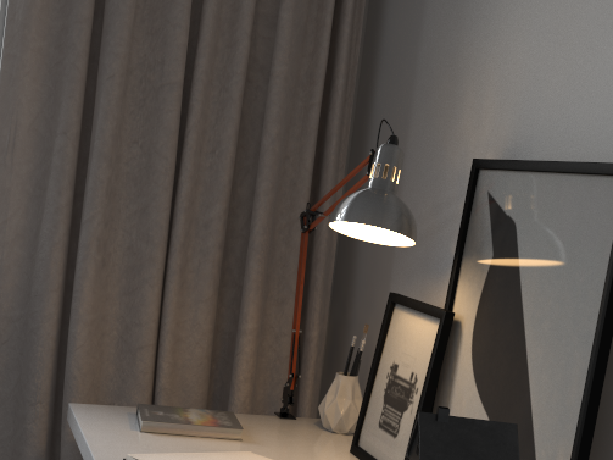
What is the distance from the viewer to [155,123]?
2.48 metres

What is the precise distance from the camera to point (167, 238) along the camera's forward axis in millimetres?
2508

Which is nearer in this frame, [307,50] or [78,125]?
[78,125]

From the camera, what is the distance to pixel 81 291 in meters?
2.41

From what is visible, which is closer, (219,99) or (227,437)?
(227,437)

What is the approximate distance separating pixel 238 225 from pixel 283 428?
0.54 metres

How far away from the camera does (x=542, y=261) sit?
175 centimetres

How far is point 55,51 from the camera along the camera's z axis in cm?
243

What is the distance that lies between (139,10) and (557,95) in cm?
106

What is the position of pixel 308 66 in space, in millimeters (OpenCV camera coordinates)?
(5, -396, 2618)

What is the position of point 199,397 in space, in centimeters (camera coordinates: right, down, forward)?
(-25, 39, 255)

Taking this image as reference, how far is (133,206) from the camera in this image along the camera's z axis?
8.19 ft

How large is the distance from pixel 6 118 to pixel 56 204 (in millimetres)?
225

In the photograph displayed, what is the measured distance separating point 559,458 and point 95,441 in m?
0.87

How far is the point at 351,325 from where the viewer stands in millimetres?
2646

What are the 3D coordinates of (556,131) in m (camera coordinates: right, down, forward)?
(0.42, -0.17, 1.86)

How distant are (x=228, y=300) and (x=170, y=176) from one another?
0.35 m

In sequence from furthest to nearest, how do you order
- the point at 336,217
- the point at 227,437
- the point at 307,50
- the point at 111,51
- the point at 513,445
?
the point at 307,50, the point at 111,51, the point at 227,437, the point at 336,217, the point at 513,445

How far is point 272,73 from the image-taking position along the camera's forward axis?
254 centimetres

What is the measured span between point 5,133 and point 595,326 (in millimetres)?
1416

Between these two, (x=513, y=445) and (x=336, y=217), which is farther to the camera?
(x=336, y=217)

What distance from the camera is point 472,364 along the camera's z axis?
1909mm

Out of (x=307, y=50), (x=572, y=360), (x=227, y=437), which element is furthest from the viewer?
(x=307, y=50)
